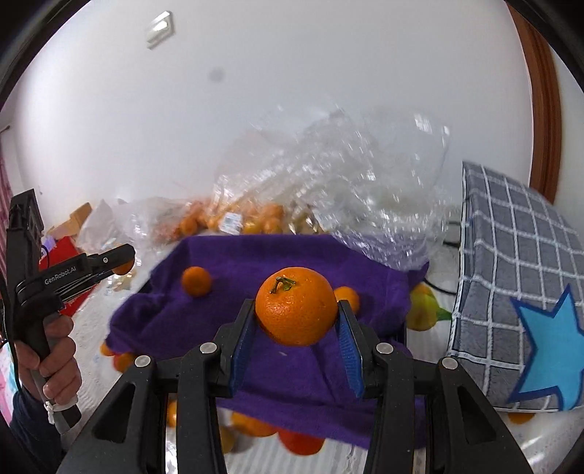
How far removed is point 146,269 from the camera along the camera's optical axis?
0.372 metres

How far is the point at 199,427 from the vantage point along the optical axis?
39mm

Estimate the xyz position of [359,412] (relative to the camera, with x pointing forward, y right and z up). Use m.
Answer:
(0.112, 0.041, -0.106)

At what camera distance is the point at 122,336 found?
0.193m

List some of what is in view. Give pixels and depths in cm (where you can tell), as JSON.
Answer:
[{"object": "blue star", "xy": [554, 346]}, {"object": "stem", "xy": [284, 282], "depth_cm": 10.9}, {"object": "purple towel", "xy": [292, 368], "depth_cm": 17.9}]

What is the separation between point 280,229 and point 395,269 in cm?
20.2

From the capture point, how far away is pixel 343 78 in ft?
0.993

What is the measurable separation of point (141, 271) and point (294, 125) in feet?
1.338

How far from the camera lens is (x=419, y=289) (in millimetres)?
226

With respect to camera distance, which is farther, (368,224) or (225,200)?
(225,200)

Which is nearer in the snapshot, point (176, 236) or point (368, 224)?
point (368, 224)

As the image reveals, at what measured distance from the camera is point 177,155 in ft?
1.533

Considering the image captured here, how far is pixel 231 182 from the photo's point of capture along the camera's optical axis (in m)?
0.411

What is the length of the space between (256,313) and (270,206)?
296 mm

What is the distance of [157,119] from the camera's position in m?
0.413

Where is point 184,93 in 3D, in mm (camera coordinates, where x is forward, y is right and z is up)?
(367, -249, 345)

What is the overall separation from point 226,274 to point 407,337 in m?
0.244

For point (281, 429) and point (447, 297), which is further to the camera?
point (447, 297)
